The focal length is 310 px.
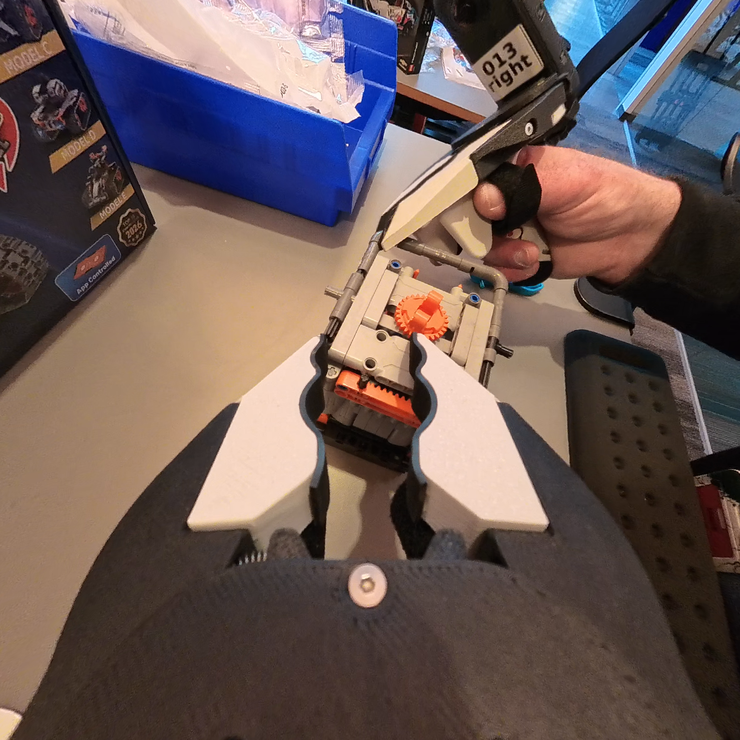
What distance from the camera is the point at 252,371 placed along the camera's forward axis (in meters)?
0.242

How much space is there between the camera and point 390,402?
0.478 ft

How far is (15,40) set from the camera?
149 millimetres

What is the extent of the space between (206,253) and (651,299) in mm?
375

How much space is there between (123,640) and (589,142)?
380.0cm

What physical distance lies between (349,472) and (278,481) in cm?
16.1

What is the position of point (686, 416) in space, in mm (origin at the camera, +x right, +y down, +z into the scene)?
(1617, 240, 1588)

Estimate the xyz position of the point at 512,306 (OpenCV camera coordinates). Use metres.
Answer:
(0.149, -0.067, 0.325)

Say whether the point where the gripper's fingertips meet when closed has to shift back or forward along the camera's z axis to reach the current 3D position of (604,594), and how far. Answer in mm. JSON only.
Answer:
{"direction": "back", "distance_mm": 100}

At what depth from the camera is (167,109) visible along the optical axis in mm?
249

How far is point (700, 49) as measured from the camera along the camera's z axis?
285.1 cm

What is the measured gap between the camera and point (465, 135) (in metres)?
0.216

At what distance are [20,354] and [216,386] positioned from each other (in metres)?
0.126

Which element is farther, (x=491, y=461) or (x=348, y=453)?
(x=348, y=453)

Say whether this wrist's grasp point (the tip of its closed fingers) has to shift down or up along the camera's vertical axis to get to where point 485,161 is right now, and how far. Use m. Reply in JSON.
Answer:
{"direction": "up", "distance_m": 0.101}

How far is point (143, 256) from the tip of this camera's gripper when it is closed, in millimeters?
240

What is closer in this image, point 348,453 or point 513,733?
point 513,733

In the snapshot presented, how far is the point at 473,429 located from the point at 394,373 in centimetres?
6.6

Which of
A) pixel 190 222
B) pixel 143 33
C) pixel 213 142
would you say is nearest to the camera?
pixel 143 33

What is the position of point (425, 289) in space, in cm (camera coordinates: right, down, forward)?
(3.1, -4.5, 17.3)

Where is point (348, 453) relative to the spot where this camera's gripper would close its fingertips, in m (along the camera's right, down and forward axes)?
(-0.016, 0.077, 0.077)

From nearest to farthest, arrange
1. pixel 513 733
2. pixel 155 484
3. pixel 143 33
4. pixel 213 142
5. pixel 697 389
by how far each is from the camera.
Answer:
1. pixel 513 733
2. pixel 155 484
3. pixel 143 33
4. pixel 213 142
5. pixel 697 389

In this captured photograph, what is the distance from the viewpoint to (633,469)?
245mm

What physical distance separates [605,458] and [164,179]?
47.3 centimetres

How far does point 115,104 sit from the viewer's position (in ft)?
0.842

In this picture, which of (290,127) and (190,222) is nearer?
(290,127)

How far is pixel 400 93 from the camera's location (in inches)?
47.82
